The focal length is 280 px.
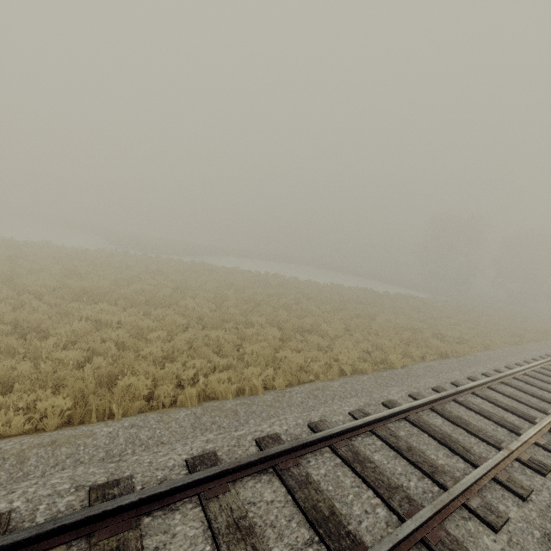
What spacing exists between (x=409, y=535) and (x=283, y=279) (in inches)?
927

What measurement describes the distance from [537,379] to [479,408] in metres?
5.17

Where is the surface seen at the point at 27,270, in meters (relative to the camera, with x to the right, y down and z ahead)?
(-11.24, -0.21, 12.51)

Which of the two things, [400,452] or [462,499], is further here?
[400,452]

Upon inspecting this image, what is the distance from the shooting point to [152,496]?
2.98m

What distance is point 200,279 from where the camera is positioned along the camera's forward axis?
18.4 m

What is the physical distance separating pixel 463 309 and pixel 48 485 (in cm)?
3151

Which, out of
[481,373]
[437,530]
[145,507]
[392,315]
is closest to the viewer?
[145,507]

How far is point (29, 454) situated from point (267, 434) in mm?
3240

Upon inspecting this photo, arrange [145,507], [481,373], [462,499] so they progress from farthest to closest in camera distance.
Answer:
[481,373]
[462,499]
[145,507]

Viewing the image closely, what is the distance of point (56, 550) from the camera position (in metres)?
2.54

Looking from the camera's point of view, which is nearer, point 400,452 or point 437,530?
point 437,530

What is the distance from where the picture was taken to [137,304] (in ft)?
36.0

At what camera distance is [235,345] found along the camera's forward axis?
9.09m

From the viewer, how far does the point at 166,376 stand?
20.4 ft

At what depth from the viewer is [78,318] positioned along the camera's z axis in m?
9.01

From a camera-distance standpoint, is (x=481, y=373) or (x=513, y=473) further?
(x=481, y=373)

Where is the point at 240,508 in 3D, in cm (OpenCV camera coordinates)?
(-40, 269, 318)

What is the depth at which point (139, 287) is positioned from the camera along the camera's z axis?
13.4m

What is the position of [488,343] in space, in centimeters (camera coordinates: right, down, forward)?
(1154, 371, 1492)
